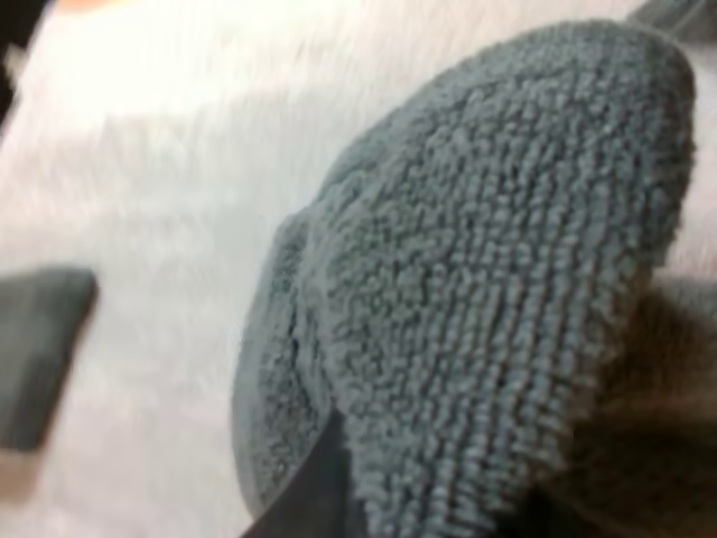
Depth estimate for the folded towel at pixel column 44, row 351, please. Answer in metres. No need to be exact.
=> Roughly 0.50 metres.
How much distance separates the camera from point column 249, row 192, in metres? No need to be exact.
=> Estimated at 0.51 metres.
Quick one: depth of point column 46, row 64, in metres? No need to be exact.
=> 0.71 metres.
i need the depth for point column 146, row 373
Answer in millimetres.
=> About 482 millimetres from the camera.
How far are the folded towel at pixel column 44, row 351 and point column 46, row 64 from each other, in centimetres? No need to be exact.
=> My estimate is 36 centimetres.
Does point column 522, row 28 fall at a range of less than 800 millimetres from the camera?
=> yes
